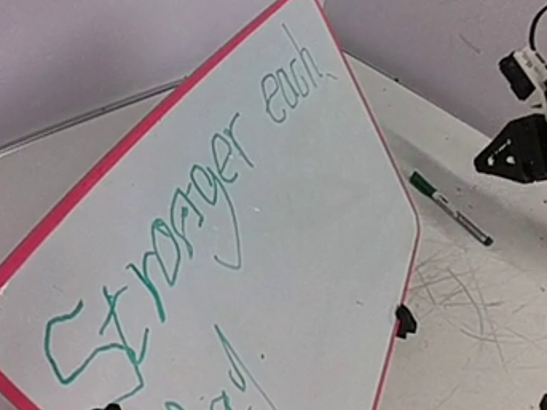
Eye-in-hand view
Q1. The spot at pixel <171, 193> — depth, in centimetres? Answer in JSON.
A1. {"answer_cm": 27.8}

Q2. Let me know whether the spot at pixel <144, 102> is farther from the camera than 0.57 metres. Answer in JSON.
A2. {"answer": true}

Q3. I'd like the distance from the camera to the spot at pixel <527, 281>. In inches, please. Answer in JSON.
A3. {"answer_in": 22.6}

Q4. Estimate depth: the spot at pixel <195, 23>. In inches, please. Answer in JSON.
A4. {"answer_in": 31.0}

